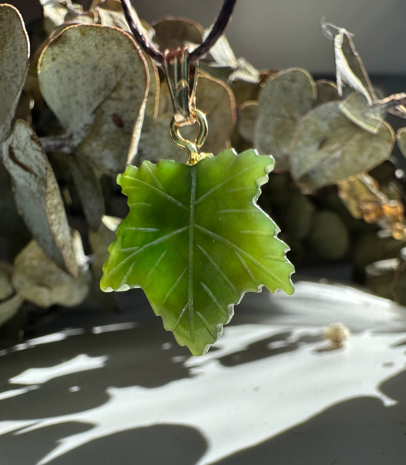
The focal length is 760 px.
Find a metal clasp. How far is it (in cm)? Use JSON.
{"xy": [180, 83], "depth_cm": 9.9}
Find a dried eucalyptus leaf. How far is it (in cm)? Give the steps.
Pixel: (97, 92)
Endpoints: (77, 26), (120, 172)
Size in the image = √((120 − 77)² + (172 − 26)²) = 152 px
True size ≈ 2.0 cm
Distance from the camera = focal length × true size ÷ size in the image = 760 × 2.0 ÷ 152 = 10.0 cm
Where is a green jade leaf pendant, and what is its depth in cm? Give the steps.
Pixel: (198, 242)
Endpoints: (176, 340), (221, 152)
Size in the image = √((221 − 176)² + (340 − 152)²) = 193 px
True size ≈ 2.3 cm
Distance from the camera = focal length × true size ÷ size in the image = 760 × 2.3 ÷ 193 = 9.1 cm
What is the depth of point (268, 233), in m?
0.090
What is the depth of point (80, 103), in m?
0.104
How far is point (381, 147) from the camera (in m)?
0.121
